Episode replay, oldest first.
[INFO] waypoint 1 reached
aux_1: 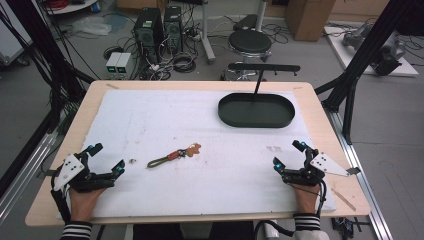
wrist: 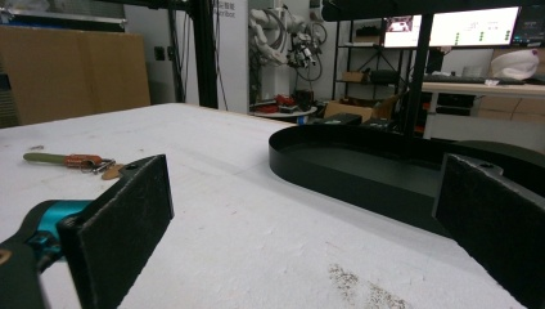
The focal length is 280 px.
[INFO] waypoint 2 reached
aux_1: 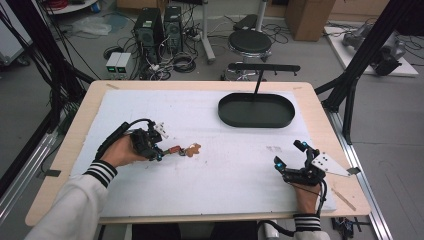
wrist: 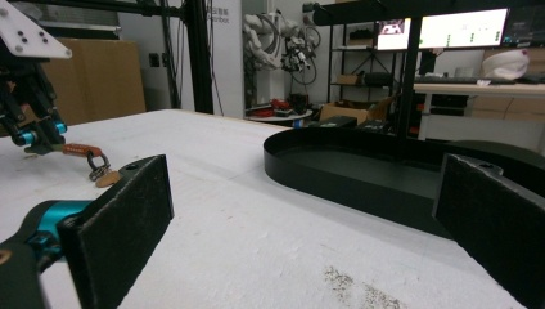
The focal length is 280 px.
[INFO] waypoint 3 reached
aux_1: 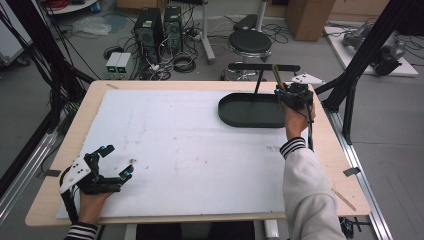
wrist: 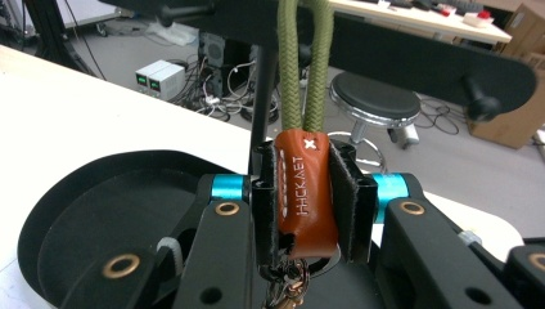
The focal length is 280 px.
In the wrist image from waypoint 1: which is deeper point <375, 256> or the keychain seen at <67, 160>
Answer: the keychain seen at <67, 160>
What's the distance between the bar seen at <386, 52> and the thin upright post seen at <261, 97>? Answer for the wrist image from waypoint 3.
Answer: about 7.8 cm
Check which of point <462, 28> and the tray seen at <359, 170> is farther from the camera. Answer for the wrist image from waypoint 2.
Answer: point <462, 28>
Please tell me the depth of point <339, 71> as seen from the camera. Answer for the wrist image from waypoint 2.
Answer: about 339.1 cm
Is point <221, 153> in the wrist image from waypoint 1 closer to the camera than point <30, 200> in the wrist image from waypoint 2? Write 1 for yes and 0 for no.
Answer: 0
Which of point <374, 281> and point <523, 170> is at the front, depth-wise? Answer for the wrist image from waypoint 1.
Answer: point <374, 281>
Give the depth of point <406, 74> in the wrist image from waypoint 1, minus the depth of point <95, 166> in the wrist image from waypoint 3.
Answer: 244.0 cm
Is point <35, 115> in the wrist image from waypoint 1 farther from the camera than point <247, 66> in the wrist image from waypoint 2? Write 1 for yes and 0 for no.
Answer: 0
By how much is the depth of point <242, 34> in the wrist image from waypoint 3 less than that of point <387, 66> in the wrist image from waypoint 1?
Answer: 289.7 cm
